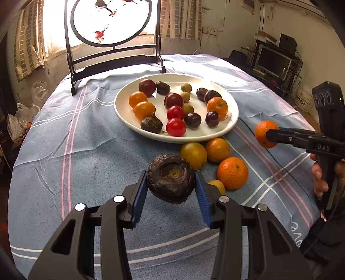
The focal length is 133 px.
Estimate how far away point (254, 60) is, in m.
1.20
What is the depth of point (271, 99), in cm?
38.0
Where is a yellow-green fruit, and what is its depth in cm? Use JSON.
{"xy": [193, 155], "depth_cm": 16.3}
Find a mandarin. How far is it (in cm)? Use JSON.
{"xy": [232, 173], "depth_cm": 14.8}
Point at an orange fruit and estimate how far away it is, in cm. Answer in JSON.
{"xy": [217, 149], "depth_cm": 17.4}
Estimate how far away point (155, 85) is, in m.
0.29
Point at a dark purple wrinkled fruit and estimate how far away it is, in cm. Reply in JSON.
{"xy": [171, 183], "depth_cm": 10.3}
